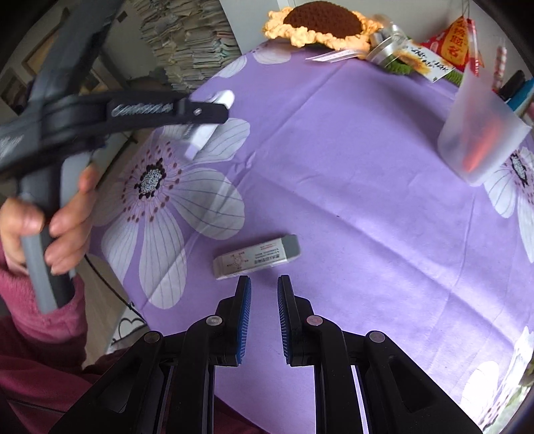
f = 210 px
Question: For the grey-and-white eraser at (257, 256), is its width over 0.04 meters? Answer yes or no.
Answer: No.

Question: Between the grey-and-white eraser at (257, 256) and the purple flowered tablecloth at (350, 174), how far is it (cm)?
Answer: 9.5

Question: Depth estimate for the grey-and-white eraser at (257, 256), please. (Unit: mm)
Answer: 135

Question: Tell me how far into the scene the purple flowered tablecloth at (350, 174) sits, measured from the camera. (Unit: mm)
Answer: 148

